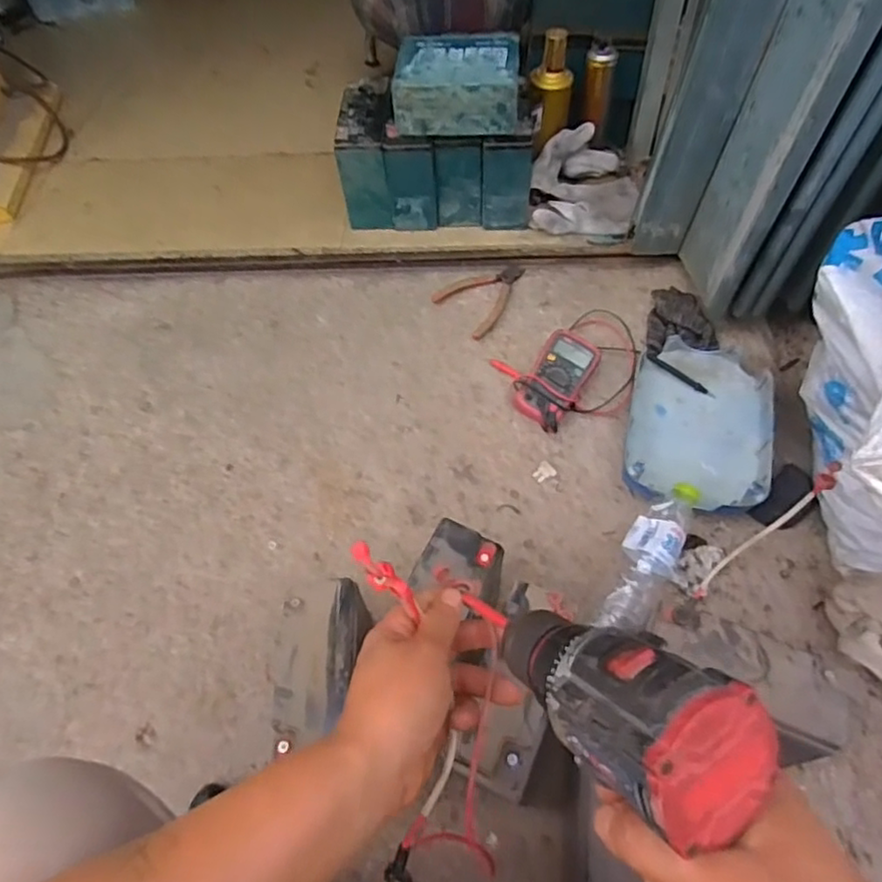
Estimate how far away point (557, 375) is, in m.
0.894
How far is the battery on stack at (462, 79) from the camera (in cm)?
96.0
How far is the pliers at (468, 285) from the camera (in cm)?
101.5
